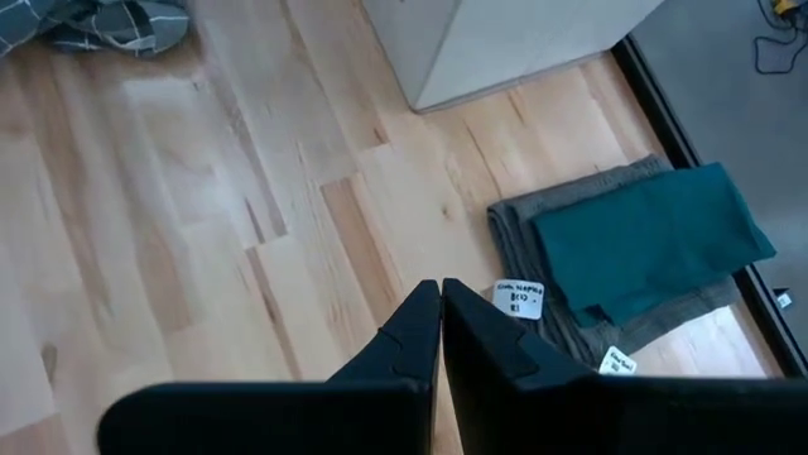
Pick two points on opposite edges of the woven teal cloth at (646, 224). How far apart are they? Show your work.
Actual size: about 12.1 cm
Opposite edges: (629, 186), (677, 294)
Size in pixels = sqrt((677 - 629)^2 + (294 - 186)^2) = 118 px
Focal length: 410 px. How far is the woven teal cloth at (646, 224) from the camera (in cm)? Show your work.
Distance = focal length * actual size / size in pixels = 410 * 12.1 / 118 = 42.0 cm
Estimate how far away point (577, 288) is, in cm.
39.0
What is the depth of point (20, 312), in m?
0.339
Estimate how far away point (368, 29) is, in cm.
46.1
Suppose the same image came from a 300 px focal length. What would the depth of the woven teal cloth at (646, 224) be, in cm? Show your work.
Distance = focal length * actual size / size in pixels = 300 * 12.1 / 118 = 30.8 cm
